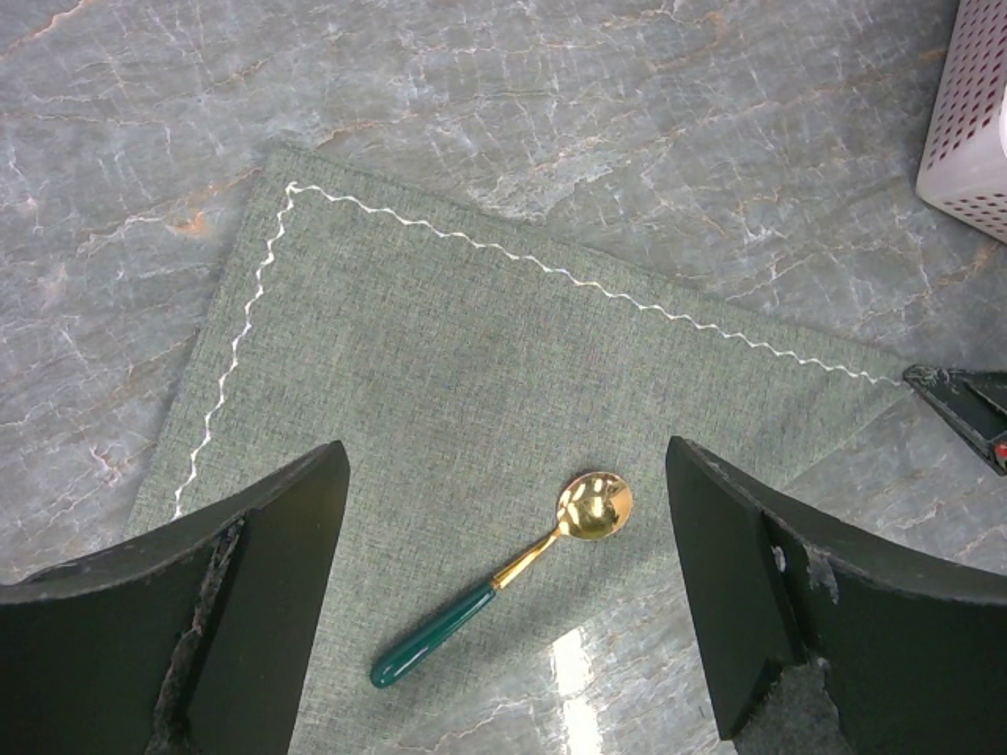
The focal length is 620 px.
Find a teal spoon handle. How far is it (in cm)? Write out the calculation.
Pixel: (425, 640)
Edges: (371, 681), (493, 589)
Span in pixels = sqrt((493 - 371)^2 + (681 - 589)^2) = 153 px
True span ≈ 8.4 cm
Distance from the camera = focal length * true span / span in pixels = 620 * 8.4 / 153 = 34.0 cm
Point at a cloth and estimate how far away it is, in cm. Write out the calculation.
Pixel: (483, 360)
Edges: (423, 721), (589, 251)
Span in pixels = sqrt((589 - 423)^2 + (721 - 251)^2) = 498 px
True span ≈ 30.4 cm
Distance from the camera = focal length * true span / span in pixels = 620 * 30.4 / 498 = 37.8 cm
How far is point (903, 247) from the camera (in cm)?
47.0
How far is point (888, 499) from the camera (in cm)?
44.7
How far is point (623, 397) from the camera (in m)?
0.402
